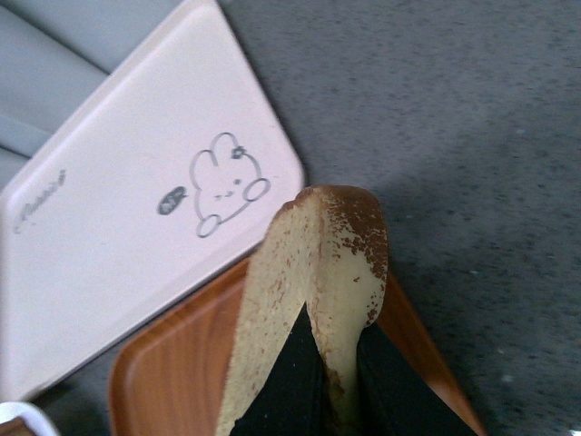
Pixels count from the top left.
Is it the case that the spot at pixel (113, 142) lies farther from the camera than the spot at pixel (219, 166)? Answer in JSON. -> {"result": true}
Depth estimate for the spot at pixel (103, 342), please. (in cm) Answer in JSON. -> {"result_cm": 27.7}
in the picture how much farther away the spot at pixel (103, 381) is than the spot at pixel (466, 47)
(in cm) Answer in JSON. -> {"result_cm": 7.8}
what is distance between the spot at pixel (197, 72) and the spot at pixel (113, 142)
(in cm) Answer in JSON. -> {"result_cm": 11.4}
